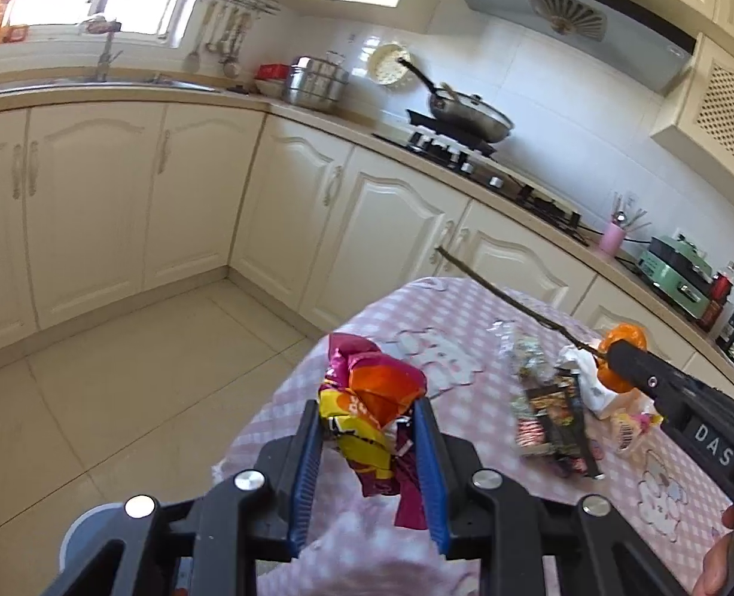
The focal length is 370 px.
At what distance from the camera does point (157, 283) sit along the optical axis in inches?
47.28

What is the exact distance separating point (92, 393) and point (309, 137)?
1063 mm

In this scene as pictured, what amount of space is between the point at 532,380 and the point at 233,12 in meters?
1.90

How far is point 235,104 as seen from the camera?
1060 mm

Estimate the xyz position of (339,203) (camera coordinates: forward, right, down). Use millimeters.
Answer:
(1176, -89, -309)

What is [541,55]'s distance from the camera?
117.0cm

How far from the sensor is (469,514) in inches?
2.68

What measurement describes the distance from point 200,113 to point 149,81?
46.4 centimetres

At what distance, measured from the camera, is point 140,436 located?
0.80m

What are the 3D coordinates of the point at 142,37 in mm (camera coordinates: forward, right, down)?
(1054, -946, -1129)

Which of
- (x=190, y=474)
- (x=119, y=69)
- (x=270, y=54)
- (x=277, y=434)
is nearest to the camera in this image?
(x=277, y=434)

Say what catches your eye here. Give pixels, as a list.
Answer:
- light blue bin lid (81, 540)

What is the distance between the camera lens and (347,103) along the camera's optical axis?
1.62 m

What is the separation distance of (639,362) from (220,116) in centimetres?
125.4

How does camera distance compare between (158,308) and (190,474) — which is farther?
(158,308)

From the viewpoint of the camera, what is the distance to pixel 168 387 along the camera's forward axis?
0.97m

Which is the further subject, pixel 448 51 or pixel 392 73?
pixel 392 73

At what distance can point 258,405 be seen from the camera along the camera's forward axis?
1063 millimetres
